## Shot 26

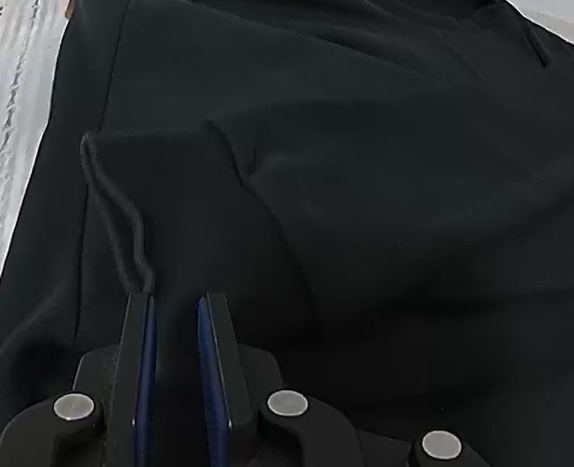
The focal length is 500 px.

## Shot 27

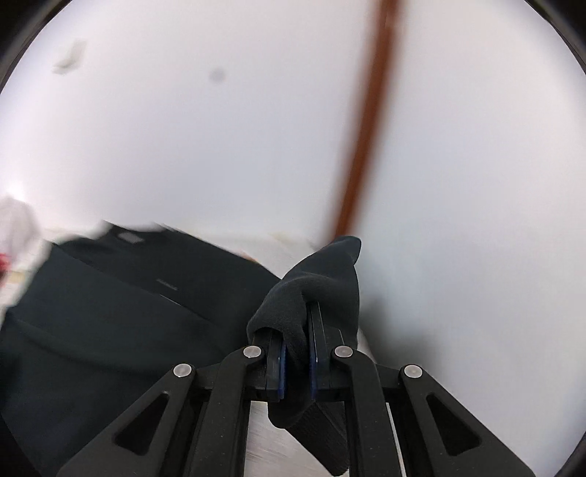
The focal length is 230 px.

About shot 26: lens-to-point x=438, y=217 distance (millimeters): 215
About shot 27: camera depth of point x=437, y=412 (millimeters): 47
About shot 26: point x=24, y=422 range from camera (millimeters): 68
